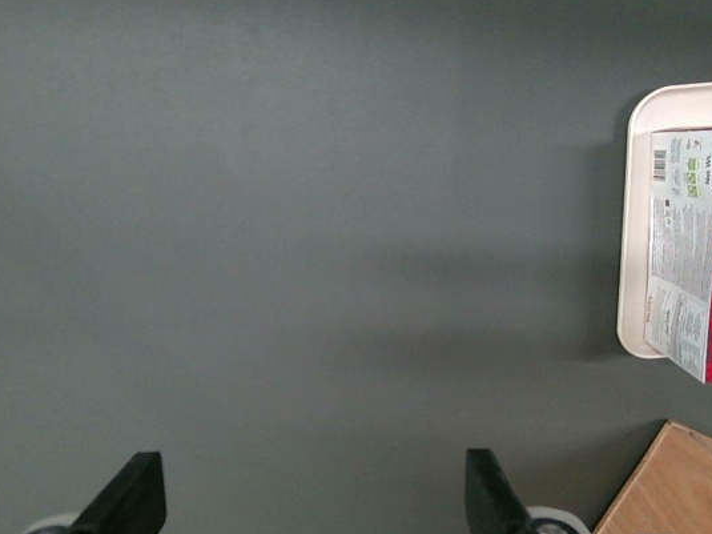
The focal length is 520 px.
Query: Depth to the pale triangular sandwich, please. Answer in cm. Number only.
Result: not in the image
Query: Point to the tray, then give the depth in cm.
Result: (634, 228), 50.7cm
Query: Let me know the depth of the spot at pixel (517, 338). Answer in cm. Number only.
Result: 53.9
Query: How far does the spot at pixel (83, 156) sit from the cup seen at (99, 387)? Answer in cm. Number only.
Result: not found
